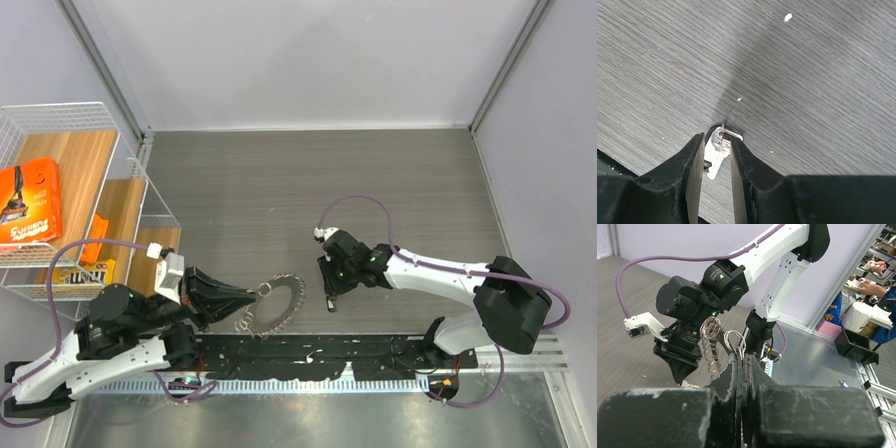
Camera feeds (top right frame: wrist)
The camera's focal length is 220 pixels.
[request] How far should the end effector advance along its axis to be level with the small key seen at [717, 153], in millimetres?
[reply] 11 mm more.
